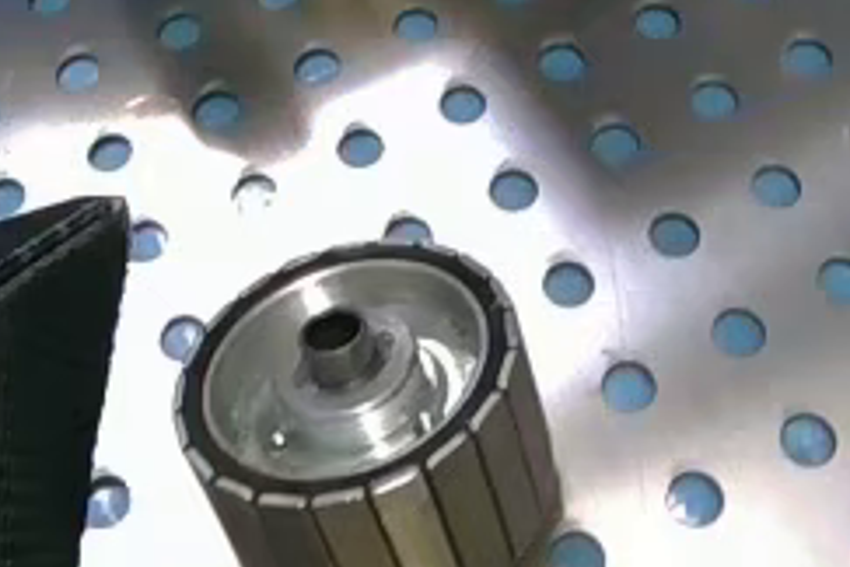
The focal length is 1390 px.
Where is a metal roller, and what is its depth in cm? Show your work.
Location: (358, 407)
Opposite edges: (206, 493), (532, 385)
Span in pixels = sqrt((532 - 206)^2 + (493 - 385)^2) = 343 px
True span: about 3.3 cm
Depth = focal length * true span / span in pixels = 1390 * 3.3 / 343 = 13.4 cm
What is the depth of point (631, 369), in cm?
16.5
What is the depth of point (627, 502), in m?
0.155
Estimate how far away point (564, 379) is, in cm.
16.4
